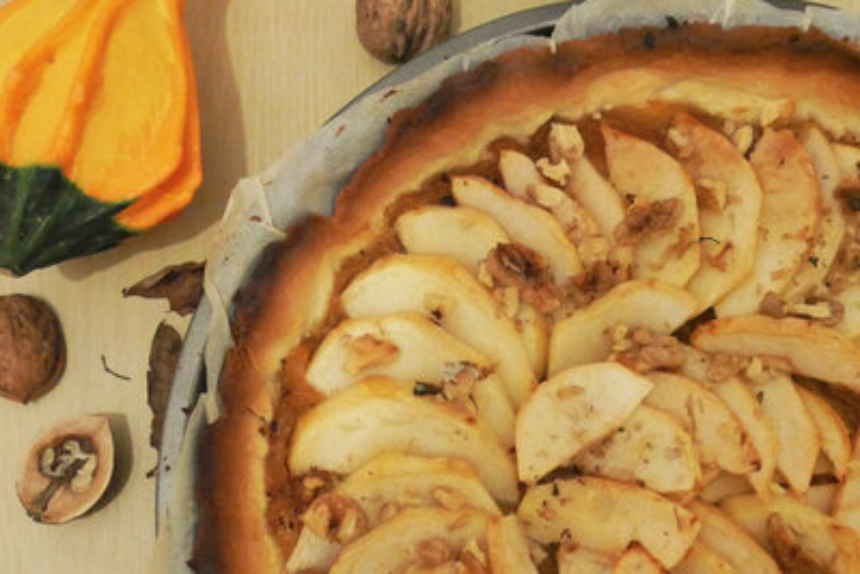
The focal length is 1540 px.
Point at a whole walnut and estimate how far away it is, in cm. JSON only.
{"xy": [404, 7], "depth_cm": 55.4}
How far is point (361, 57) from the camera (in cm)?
58.1
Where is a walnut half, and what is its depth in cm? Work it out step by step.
Location: (67, 469)
Edge pixels: (33, 518), (104, 417)
Span in pixels = √((104 - 33)² + (518 - 417)²) = 123 px
Physical span ≈ 4.3 cm
Depth = focal length × physical span / span in pixels = 1540 × 4.3 / 123 = 53.8 cm
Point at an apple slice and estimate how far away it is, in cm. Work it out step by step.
Location: (395, 430)
Edge pixels: (298, 421), (505, 449)
Span in pixels = √((505 - 298)² + (449 - 421)²) = 209 px
Physical span ≈ 6.3 cm
Depth = focal length × physical span / span in pixels = 1540 × 6.3 / 209 = 46.4 cm
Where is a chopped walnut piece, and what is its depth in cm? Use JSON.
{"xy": [798, 557], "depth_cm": 45.4}
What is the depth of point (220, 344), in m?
0.483
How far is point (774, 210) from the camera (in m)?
0.484
